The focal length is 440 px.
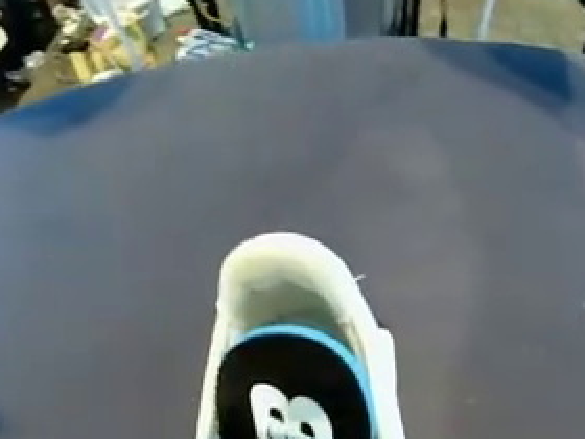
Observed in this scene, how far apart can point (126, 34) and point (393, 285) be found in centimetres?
163.7

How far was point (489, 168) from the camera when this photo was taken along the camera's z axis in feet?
1.00

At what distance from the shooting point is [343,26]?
2.250ft

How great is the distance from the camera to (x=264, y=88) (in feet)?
1.22

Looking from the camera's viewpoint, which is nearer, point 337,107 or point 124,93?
point 337,107

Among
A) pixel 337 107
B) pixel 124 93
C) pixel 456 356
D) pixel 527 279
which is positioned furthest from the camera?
pixel 124 93

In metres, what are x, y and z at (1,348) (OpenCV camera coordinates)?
(-0.218, 0.084, 0.267)

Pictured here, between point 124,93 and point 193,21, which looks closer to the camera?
point 124,93

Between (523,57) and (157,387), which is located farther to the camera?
(523,57)

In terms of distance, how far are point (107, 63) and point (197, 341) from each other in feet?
5.93

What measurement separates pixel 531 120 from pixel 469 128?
63 millimetres

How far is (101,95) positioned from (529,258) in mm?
402

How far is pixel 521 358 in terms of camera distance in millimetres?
227

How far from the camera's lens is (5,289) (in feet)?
0.97

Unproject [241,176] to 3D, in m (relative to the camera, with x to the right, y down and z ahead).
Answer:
(-0.037, -0.032, 0.320)

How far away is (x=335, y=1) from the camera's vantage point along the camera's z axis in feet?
2.10

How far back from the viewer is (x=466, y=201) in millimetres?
289

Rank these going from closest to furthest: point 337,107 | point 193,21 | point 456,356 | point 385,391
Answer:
point 385,391, point 456,356, point 337,107, point 193,21

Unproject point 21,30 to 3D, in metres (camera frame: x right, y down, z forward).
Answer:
(-1.354, -1.064, 1.835)

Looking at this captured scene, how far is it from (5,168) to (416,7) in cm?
116.4

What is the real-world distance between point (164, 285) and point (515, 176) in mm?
260

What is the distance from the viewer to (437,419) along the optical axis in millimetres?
214

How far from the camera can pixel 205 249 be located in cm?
28.9
